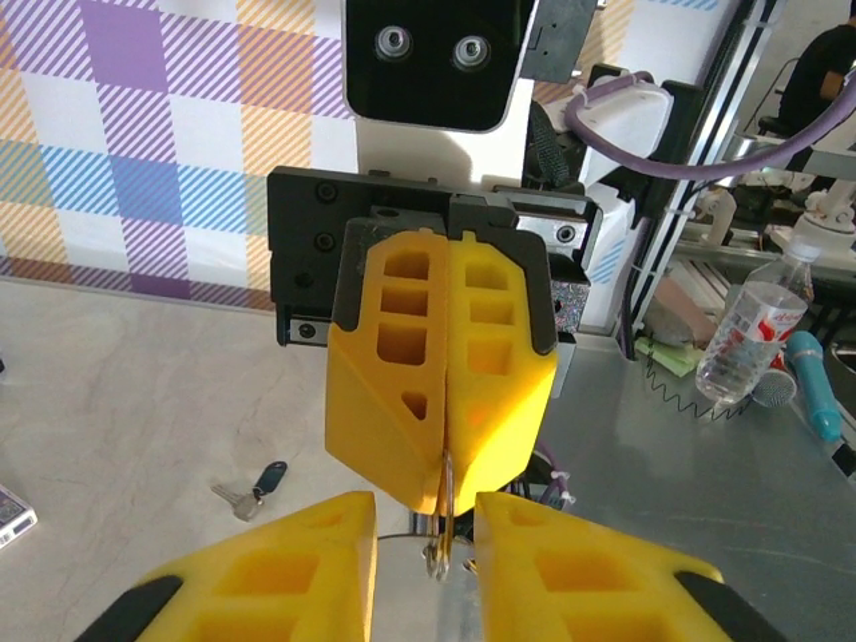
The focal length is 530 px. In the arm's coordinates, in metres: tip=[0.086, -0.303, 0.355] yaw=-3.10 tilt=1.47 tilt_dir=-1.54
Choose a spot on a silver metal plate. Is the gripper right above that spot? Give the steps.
Silver metal plate: at (417, 607)
Where the gripper would land: (425, 521)
Gap right in the image ≈ 0.041 m
Gap up in the image ≈ 0.172 m (measured parallel to the ground, though from here the point appears below the landing spot)
Image right, in the arm's axes = (cos(yaw), sin(yaw)) = (cos(-3.10), sin(-3.10)) = (-0.999, -0.042)
Image up, in the arm's axes = (-sin(yaw), cos(yaw)) = (0.042, -0.999)
Move = gap right × image right + gap up × image up = 0.041 × (-0.999, -0.042) + 0.172 × (0.042, -0.999) = (-0.034, -0.174) m
New position = tip + move = (0.086, -0.303) + (-0.034, -0.174) = (0.052, -0.477) m
Distance to move = √((-0.034)² + (-0.174)²) = 0.177 m
Lined up (within 0.02 m)? 0.177 ≥ 0.02, so no
